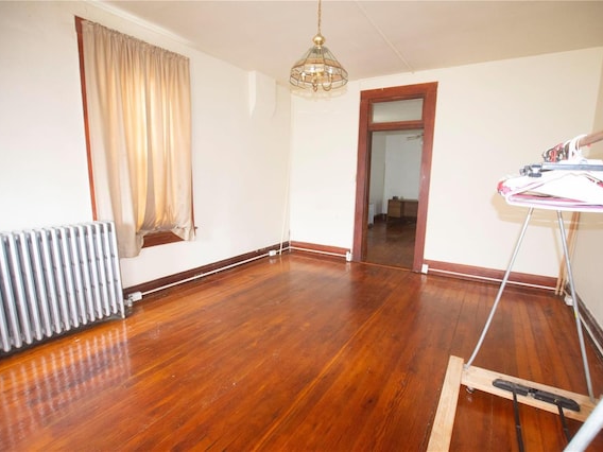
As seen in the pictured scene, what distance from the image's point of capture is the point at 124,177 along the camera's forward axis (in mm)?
2929

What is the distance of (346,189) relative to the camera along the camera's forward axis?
16.0 feet

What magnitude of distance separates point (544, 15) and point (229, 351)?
12.9 feet

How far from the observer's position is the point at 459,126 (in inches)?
154

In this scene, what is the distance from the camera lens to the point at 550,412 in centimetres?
171

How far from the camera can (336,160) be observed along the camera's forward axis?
4935mm

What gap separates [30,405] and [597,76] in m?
5.72

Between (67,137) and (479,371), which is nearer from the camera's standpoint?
(479,371)

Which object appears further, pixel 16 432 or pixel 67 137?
pixel 67 137

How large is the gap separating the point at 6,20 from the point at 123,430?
2.90 m

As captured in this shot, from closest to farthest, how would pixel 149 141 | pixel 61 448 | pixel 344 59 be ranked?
pixel 61 448 → pixel 149 141 → pixel 344 59

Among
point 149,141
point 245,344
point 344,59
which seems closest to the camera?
point 245,344

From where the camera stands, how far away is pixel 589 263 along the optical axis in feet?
9.22

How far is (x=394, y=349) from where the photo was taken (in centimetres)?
234

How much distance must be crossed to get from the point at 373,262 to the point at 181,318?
303cm

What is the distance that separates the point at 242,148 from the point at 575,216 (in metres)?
4.31

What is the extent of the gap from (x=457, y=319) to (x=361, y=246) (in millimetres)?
2131

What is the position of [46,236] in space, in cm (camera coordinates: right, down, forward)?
(-192, 8, 234)

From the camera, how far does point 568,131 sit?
3340 millimetres

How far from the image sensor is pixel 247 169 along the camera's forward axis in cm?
451

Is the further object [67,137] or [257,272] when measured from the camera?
[257,272]

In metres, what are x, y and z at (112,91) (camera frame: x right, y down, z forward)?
(-1.71, -1.22, 2.79)

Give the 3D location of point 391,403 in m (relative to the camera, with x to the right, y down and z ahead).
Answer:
(0.55, 1.08, 1.77)
